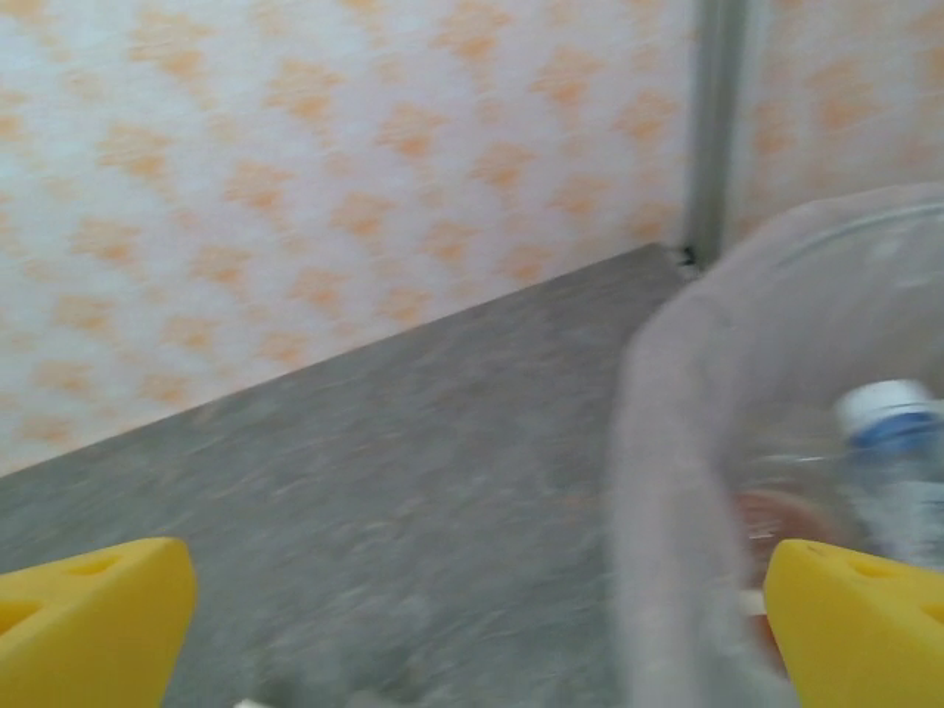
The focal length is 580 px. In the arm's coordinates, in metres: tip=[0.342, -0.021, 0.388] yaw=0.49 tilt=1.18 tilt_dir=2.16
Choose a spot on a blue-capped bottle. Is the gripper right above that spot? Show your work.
Blue-capped bottle: pixel (885, 428)
Where the gripper would land: below the picture
Gap right in the picture: about 0.144 m
Gap up in the picture: about 0.100 m
Picture right, in the arm's axes = (cos(yaw), sin(yaw)) = (cos(0.49), sin(0.49)) = (0.882, 0.471)
Picture up, in the arm's axes = (-sin(yaw), cos(yaw)) = (-0.471, 0.882)
Move = gap right * picture right + gap up * picture up = 0.144 * (0.882, 0.471) + 0.100 * (-0.471, 0.882) = (0.080, 0.156) m
Goal = tip + move = (0.342, -0.021) + (0.080, 0.156) = (0.422, 0.135) m
Length of the move = sqrt(0.080^2 + 0.156^2) = 0.175 m
Lined up (within 0.02 m)? 0.175 >= 0.02, so no
